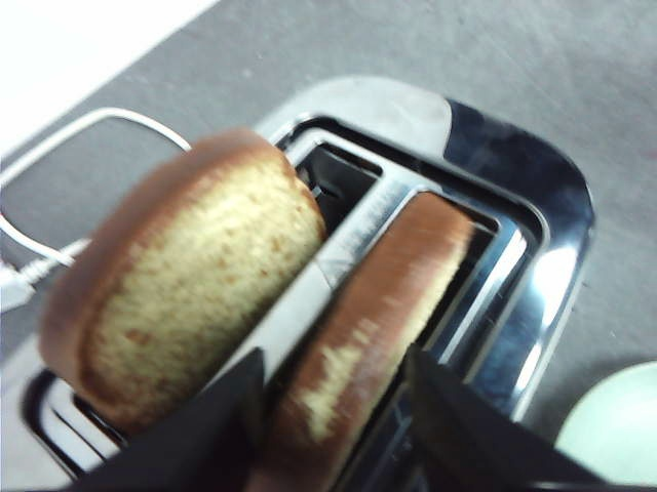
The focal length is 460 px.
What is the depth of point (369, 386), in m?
0.109
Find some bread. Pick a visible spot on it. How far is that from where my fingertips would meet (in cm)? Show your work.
Where the fingertips would meet: at (339, 358), depth ≈ 12.3 cm
Bread: at (179, 274), depth ≈ 14.6 cm
Forward = object depth − fingertip depth = 14.6 − 12.3 = 2.3 cm
Right of the fingertips ≈ -5.0 cm
Down from the fingertips ≈ -2.1 cm
Straight-line distance = √(forward² + right² + down²) = √(2.3² + (-5.0)² + (-2.1)²) = 5.9 cm
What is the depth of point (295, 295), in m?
0.174
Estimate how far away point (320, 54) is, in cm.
53.6
